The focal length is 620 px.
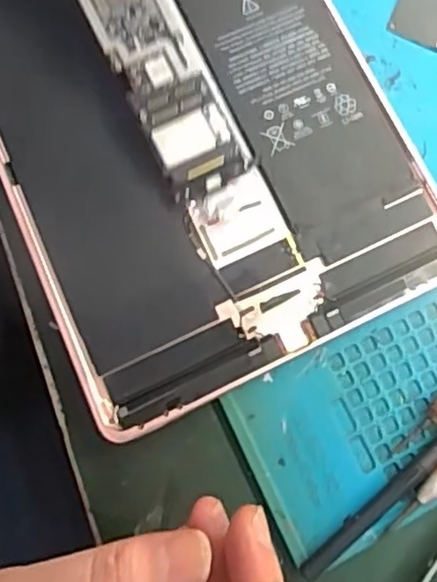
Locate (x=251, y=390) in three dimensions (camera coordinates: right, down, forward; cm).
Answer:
(1.4, 3.9, 27.2)

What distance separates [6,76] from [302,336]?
0.182 metres

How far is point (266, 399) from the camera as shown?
27.2 centimetres

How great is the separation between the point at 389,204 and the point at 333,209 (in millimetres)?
26

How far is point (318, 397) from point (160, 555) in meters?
0.094

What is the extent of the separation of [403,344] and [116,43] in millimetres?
182

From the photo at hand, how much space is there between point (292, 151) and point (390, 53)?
7.2cm

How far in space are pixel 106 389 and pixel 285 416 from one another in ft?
0.245

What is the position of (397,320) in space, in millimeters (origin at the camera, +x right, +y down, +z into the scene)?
(78, 12, 276)

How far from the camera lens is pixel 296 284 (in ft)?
0.905

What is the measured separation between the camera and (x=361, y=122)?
281 mm

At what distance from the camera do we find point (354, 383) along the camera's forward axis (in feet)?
0.900

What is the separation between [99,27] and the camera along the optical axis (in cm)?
26.3

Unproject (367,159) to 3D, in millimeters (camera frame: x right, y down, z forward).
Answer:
(69, -61, 280)

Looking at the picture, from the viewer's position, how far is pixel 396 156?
280 millimetres

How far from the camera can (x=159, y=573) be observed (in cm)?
20.6

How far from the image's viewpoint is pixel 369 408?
0.273 m

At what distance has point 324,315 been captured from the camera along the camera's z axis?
0.890 feet
